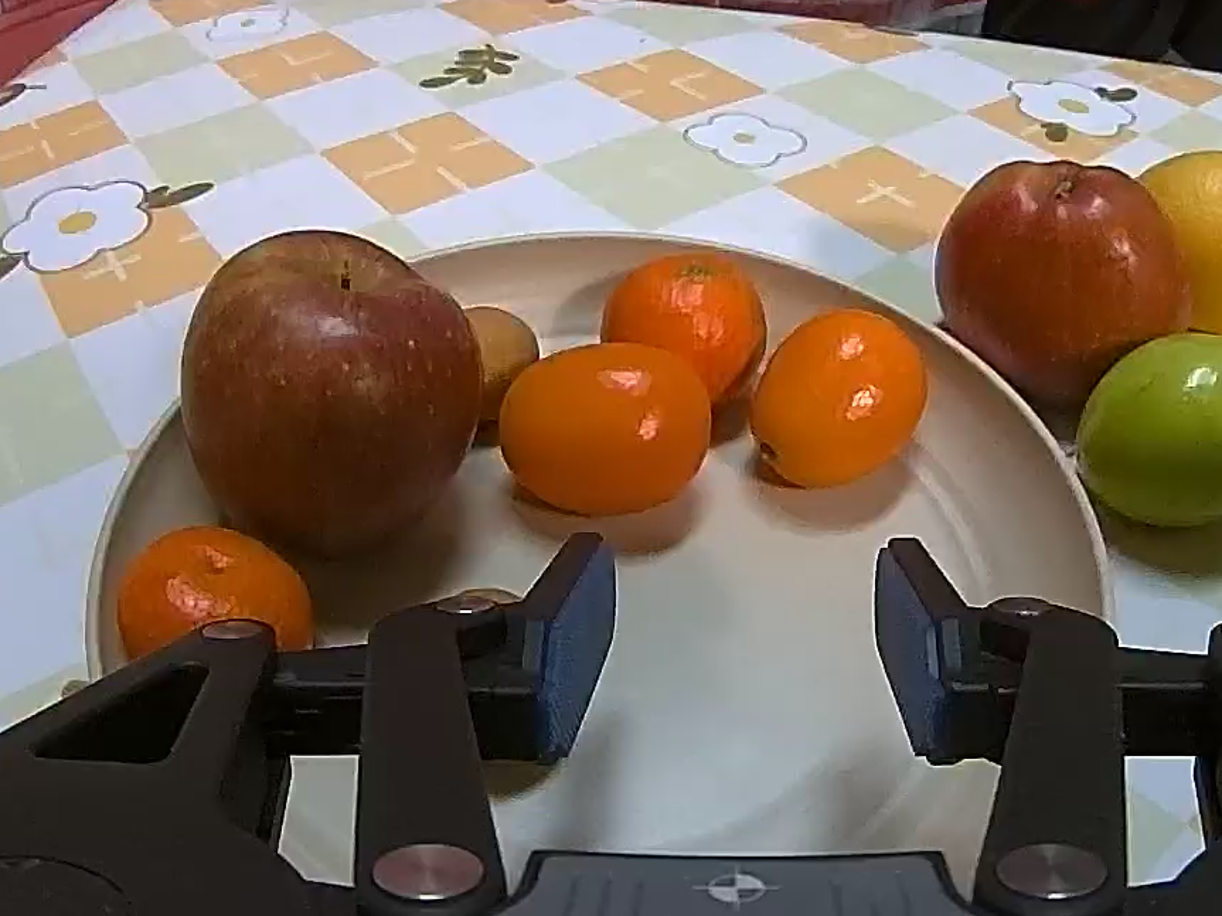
> After rotating the image 360 degrees, does the green fruit seen at <1173, 442> appear to the left of the orange seen at <843, 384>?
no
> In a Ken Burns effect going from the orange seen at <843, 384> to the green fruit seen at <1173, 442>, does the view drift left or right?
right
